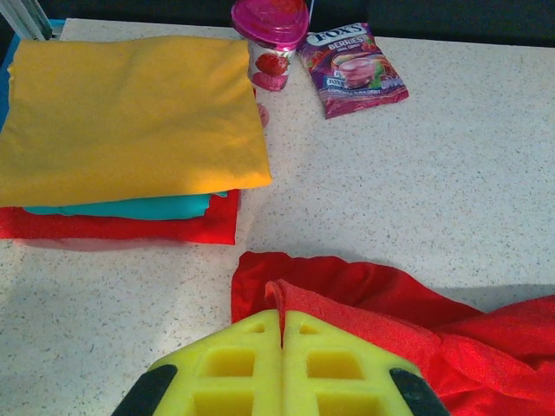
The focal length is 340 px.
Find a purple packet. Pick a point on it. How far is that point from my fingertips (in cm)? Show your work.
Where the fingertips would meet: pixel (282, 331), depth ≈ 9.3 cm
Purple packet: pixel (355, 78), depth ≈ 47.6 cm
Forward = object depth - fingertip depth = 47.6 - 9.3 = 38.3 cm
Right of the fingertips ≈ 11.0 cm
Down from the fingertips ≈ -21.7 cm
Distance = √(forward² + right² + down²) = √(38.3² + 11.0² + (-21.7)²) = 45.4 cm
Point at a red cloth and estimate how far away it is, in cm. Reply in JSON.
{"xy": [488, 363], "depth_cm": 30.9}
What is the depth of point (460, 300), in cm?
38.6
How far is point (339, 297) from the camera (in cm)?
35.3
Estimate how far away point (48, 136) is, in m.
0.300
